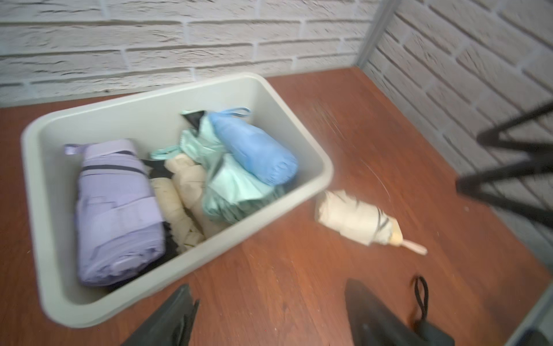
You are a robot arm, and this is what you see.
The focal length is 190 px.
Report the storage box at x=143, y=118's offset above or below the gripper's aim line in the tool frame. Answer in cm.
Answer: Up: 3.7 cm
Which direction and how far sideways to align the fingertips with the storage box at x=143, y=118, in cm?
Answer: Left: 17.6 cm
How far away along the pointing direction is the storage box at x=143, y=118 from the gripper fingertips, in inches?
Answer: Around 8.1 in
